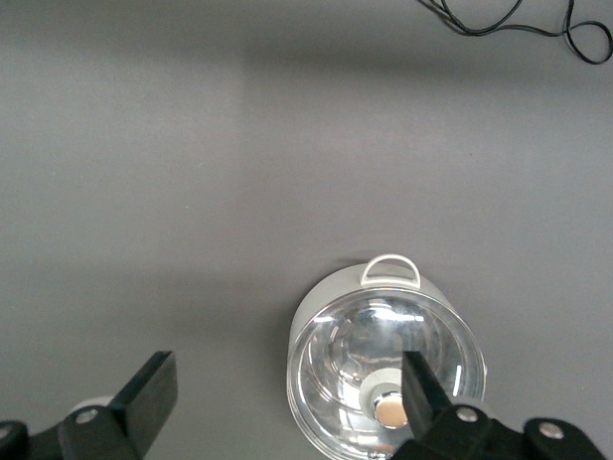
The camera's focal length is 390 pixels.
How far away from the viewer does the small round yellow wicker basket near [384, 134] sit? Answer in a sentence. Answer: I don't see any small round yellow wicker basket in this image.
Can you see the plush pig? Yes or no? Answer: no
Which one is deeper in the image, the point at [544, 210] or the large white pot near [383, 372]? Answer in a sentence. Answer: The point at [544, 210] is further away.
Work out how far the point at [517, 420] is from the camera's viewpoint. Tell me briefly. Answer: Around 61.0 cm.
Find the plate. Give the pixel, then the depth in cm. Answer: This image doesn't seem to have a plate in it.
